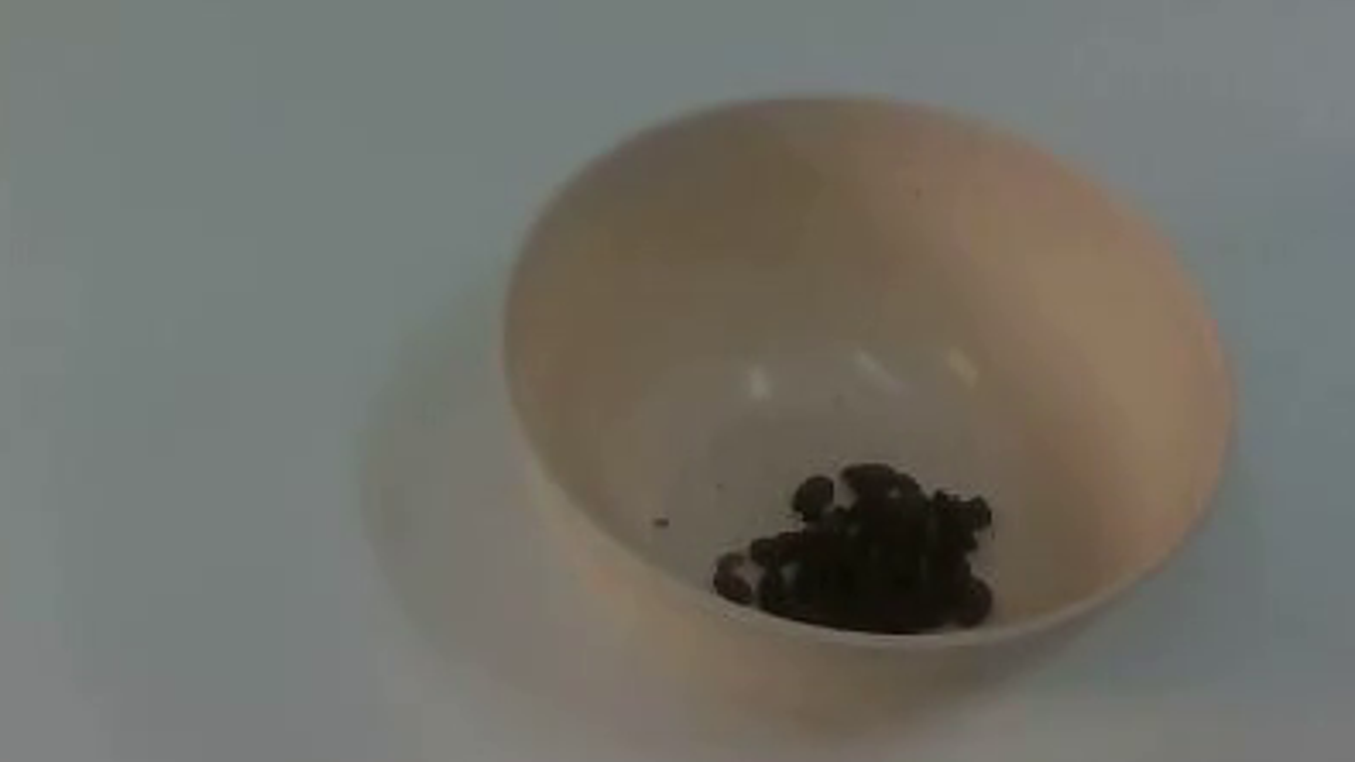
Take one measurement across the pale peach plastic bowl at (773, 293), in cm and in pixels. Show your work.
Physical span ≈ 14.4 cm
Edge pixels: (509, 375), (1226, 375)
Span in the image = 1226 − 509 = 717 px
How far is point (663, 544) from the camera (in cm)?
47.8
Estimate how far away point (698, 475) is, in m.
0.490
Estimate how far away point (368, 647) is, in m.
0.461
